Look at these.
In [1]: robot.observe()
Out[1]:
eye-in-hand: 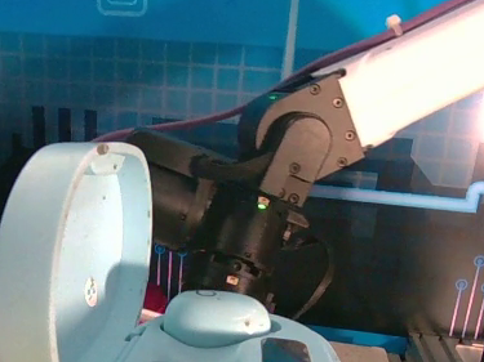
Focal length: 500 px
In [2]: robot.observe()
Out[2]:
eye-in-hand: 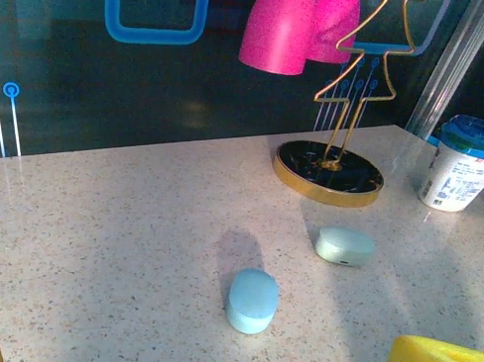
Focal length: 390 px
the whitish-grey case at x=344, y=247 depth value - 39.6 cm
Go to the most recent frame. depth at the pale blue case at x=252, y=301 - 31.7 cm
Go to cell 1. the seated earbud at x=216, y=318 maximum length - 2.0 cm
